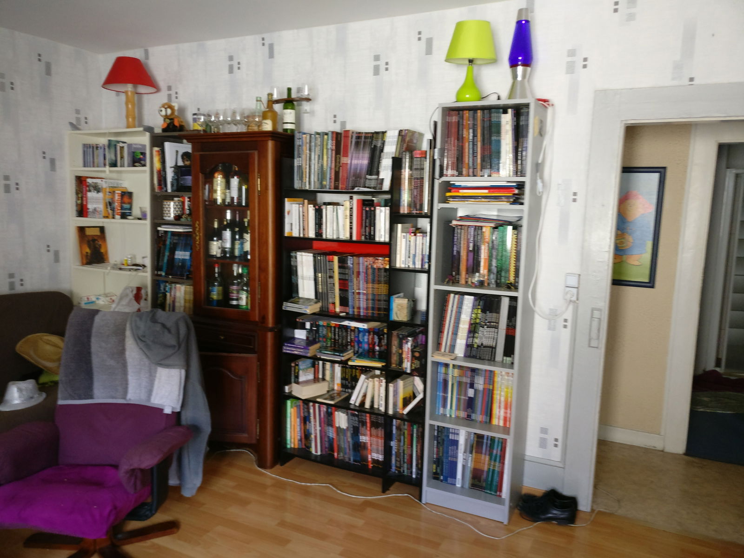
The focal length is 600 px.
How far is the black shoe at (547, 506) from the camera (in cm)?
304.1
